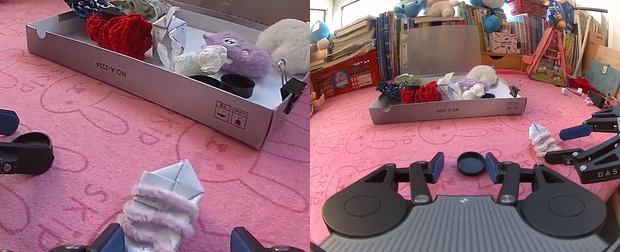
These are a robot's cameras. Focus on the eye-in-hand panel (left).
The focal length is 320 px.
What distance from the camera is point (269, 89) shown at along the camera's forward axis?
309 mm

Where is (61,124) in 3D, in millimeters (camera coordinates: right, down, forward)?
(-73, -2, 248)

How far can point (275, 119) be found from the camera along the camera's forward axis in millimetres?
223

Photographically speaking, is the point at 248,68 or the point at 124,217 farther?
the point at 248,68

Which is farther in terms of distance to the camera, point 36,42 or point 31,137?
point 36,42

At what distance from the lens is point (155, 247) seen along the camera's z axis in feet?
0.50

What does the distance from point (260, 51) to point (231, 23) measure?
130 mm

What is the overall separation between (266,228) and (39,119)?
0.19 meters

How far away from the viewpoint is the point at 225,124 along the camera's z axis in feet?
0.79

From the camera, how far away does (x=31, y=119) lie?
0.26 meters

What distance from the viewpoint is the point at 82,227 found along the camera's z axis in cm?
17.1

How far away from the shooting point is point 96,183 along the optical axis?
0.20 metres

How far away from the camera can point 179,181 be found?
0.17 m

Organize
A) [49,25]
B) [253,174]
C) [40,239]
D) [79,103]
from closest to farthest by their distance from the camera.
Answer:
1. [40,239]
2. [253,174]
3. [79,103]
4. [49,25]

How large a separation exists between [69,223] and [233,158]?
123mm

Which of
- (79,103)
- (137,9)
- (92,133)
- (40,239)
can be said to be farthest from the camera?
(137,9)

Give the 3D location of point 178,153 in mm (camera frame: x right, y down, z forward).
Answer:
(17, 19, 227)

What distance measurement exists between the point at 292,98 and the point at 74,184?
0.18m

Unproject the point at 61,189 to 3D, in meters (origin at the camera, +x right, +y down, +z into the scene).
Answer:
(-0.058, 0.038, 0.193)

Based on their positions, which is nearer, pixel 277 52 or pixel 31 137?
pixel 31 137

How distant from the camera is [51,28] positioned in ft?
1.25

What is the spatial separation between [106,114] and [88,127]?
2.1cm

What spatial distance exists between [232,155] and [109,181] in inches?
3.56
